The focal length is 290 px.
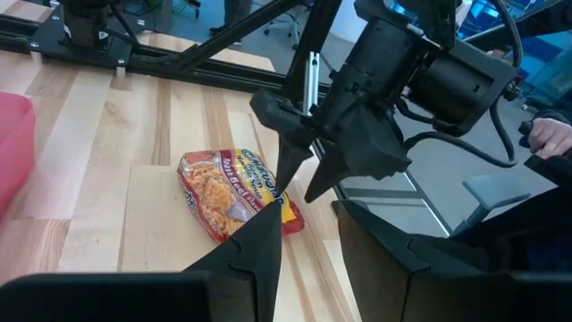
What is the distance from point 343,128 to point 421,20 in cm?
10.8

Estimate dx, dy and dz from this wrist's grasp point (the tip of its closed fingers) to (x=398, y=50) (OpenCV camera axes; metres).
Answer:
(0.084, -0.116, 0.137)

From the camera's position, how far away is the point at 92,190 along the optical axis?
0.30m

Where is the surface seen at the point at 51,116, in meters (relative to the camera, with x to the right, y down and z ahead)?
(-0.293, -0.058, 0.355)

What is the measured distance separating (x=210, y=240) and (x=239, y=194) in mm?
57

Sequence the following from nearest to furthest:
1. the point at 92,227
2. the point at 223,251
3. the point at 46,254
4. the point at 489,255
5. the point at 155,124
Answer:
the point at 223,251 → the point at 46,254 → the point at 92,227 → the point at 155,124 → the point at 489,255

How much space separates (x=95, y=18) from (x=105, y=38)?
39 mm

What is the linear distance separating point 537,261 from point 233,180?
0.66 meters

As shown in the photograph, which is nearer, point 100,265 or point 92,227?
point 100,265

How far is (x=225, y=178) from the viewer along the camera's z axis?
12.69 inches

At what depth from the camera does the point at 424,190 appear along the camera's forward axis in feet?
7.11

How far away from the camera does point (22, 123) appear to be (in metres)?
0.26

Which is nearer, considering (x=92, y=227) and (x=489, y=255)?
(x=92, y=227)

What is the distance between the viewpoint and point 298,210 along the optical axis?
36.5cm

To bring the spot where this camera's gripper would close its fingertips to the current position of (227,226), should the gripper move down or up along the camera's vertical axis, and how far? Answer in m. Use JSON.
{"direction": "down", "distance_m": 0.044}

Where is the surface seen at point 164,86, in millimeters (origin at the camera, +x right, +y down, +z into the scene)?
(-208, -131, 487)

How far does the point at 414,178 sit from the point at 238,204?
7.229 feet

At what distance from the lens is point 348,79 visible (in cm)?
26.9

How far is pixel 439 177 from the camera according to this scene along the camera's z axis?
7.865ft

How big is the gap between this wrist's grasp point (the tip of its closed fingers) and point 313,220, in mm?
277

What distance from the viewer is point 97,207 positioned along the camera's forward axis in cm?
29.0

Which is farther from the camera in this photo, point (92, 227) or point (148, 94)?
point (148, 94)

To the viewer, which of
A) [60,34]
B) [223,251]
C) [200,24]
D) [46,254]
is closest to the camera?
[223,251]

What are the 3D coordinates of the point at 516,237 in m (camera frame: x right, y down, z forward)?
(0.498, 0.161, 0.625)

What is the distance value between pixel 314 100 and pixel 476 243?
1.734 ft

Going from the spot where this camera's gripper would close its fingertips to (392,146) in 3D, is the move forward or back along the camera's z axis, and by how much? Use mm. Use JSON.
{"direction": "forward", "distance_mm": 147}

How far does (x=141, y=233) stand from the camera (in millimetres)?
287
